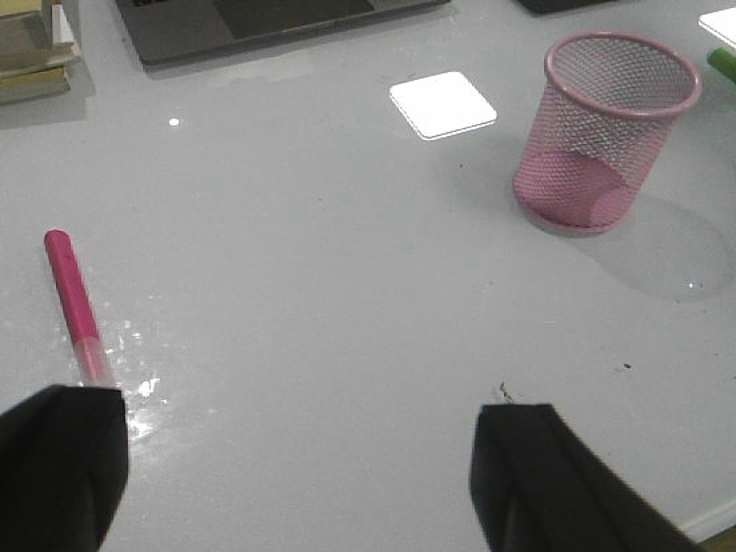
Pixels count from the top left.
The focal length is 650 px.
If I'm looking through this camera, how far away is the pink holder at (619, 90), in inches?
17.1 in
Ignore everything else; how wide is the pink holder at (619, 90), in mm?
78 mm
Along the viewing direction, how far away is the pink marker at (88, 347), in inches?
14.7 in
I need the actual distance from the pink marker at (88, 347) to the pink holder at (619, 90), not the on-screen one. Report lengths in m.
0.373 m
